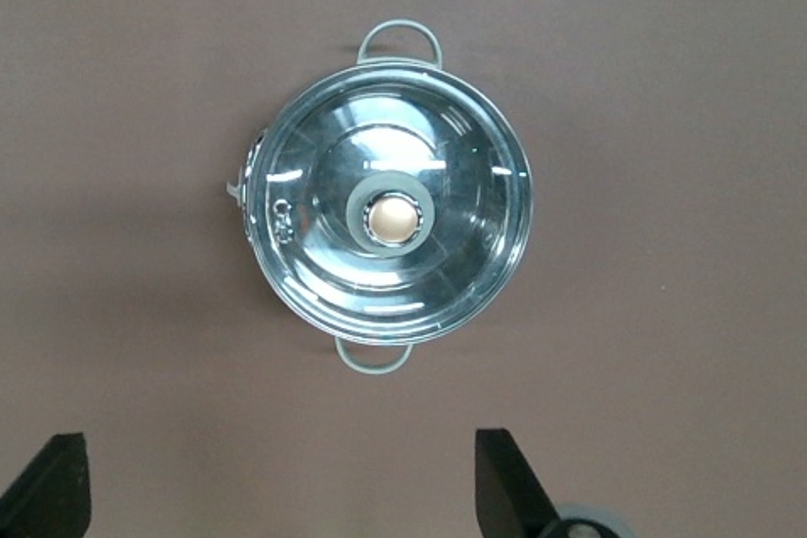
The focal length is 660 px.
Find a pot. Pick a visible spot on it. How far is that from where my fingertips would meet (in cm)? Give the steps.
Where the fingertips would meet: pixel (282, 442), depth ≈ 16.4 cm
Pot: pixel (389, 212), depth ≈ 50.7 cm
Ahead = object depth − fingertip depth = 50.7 − 16.4 = 34.3 cm
Right of the fingertips ≈ 6.0 cm
Down from the fingertips ≈ -5.3 cm
Total distance = √(ahead² + right² + down²) = √(34.3² + 6.0² + (-5.3)²) = 35.2 cm
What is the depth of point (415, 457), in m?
0.728
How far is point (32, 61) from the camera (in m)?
0.667
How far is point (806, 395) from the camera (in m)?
0.711
